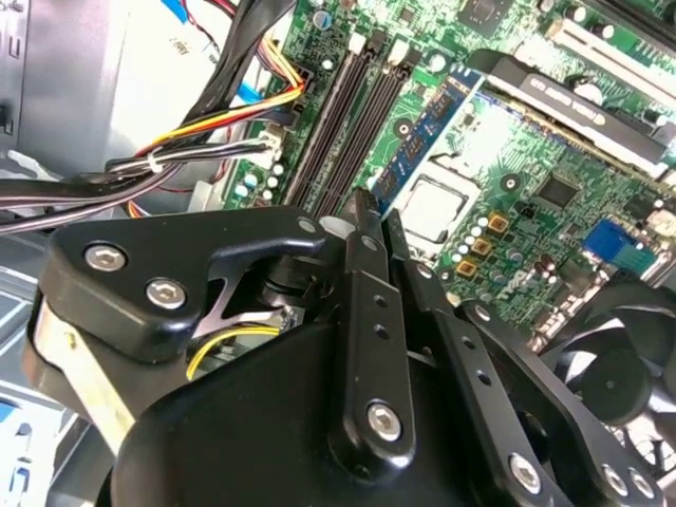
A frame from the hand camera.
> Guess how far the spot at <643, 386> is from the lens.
18.9 centimeters
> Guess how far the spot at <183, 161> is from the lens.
20.4 centimeters
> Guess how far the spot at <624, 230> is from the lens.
25.7 centimeters
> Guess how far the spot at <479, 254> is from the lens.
28.0 centimeters
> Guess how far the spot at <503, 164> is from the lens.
25.1 centimeters
